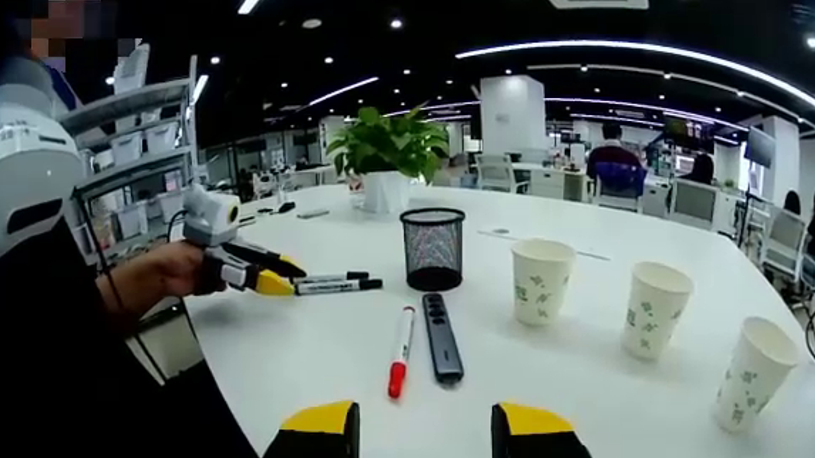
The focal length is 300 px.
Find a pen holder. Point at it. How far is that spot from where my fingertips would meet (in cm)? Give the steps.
Where the fingertips would meet: pixel (440, 392), depth ≈ 12.8 cm
Pen holder: pixel (431, 229), depth ≈ 37.4 cm
Ahead = object depth - fingertip depth = 37.4 - 12.8 = 24.6 cm
Right of the fingertips ≈ 0.9 cm
Down from the fingertips ≈ -10.6 cm
Total distance = √(ahead² + right² + down²) = √(24.6² + 0.9² + (-10.6)²) = 26.8 cm
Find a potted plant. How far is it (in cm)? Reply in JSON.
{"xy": [397, 150], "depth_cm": 78.9}
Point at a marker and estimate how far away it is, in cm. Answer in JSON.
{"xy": [407, 325], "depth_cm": 31.2}
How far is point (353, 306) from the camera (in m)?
0.380
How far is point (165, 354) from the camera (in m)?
1.417
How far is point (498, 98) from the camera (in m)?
4.714
